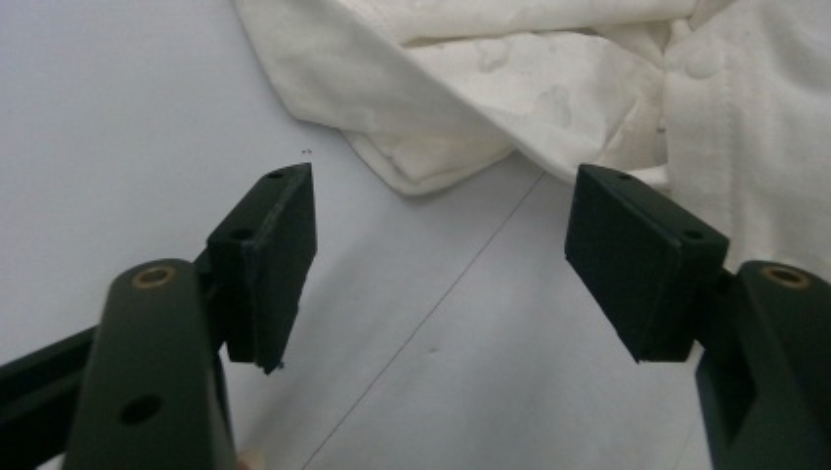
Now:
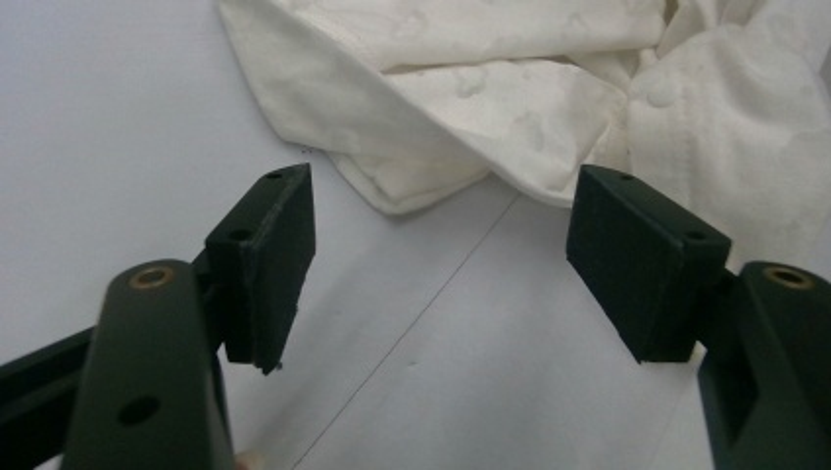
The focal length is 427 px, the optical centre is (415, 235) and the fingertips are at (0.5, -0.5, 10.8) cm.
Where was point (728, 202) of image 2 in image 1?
[774, 180]
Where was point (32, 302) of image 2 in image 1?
[37, 298]
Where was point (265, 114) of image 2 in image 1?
[277, 92]
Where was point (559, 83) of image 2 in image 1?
[587, 56]
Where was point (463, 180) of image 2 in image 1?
[486, 159]
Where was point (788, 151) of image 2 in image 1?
out of view
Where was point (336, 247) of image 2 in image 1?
[353, 230]
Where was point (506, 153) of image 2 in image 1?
[532, 130]
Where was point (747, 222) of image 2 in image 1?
[795, 201]
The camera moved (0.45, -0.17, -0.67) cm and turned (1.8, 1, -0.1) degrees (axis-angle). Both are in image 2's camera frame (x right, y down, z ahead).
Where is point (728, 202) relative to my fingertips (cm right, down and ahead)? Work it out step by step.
Match in image 1: (774, 180)
Lens distortion: small
Without the rotation = (774, 180) rotated by (-1.8, -1, 0.1) degrees = (760, 195)
Disparity in x = 760 − 728 = 32 px
Pixels from centre = 760 − 415 = 345 px
Depth = (focal length × move right − pixels from centre × move ahead) / disparity = (427 × 0.45 − 345 × (-0.67)) / 32 = (192.15 − (-231.15)) / 32 = 423.3 / 32 = 13.2 cm
Right of the camera = (x − centre x) × depth / focal length = (728 − 415) × 13.2 / 427 = 9.7 cm
Down from the camera = (y − centre y) × depth / focal length = (202 − 235) × 13.2 / 427 = -1.0 cm
Offset = (right, down, depth) − fingertips = (9.7, -1.0, 13.2) − (0.5, -0.5, 10.8) = (9.2, -0.5, 2.4) cm
Would the fingertips close on that exact spot? no
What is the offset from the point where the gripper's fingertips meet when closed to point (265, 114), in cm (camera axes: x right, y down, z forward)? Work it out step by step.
Match in image 1: (277, 92)
Lens distortion: small
Without the rotation = (277, 92) rotated by (-1.8, -1, 0.1) degrees = (270, 106)
Disparity in y = 106 − 114 = -8 px, too small to triangulate
Depth by eye ≈ 16.1 cm
Right of the camera = (x − centre x) × depth / focal length = (265 − 415) × 16.1 / 427 = -5.7 cm
Down from the camera = (y − centre y) × depth / focal length = (114 − 235) × 16.1 / 427 = -4.6 cm
Offset = (right, down, depth) − fingertips = (-5.7, -4.6, 16.1) − (0.5, -0.5, 10.8) = (-6.2, -4.1, 5.3) cm
Would the fingertips close on that exact spot? no
